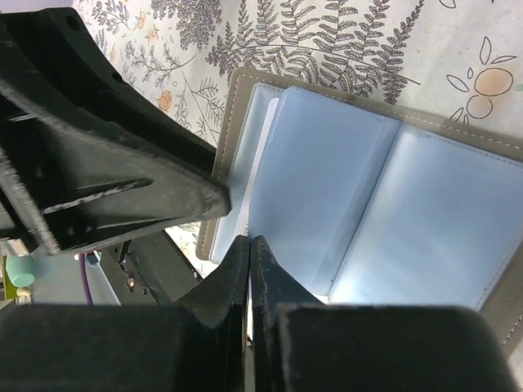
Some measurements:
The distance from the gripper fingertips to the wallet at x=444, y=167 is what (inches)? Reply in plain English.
Distance from the claw tips to the wallet at x=444, y=167 is estimated at 3.1 inches.
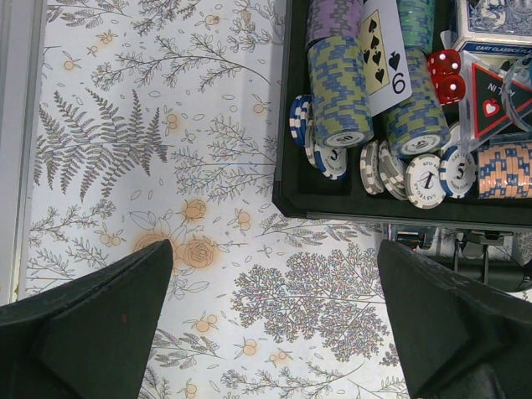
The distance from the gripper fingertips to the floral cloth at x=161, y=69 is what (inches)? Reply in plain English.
Distance from the claw tips to the floral cloth is estimated at 9.7 inches.
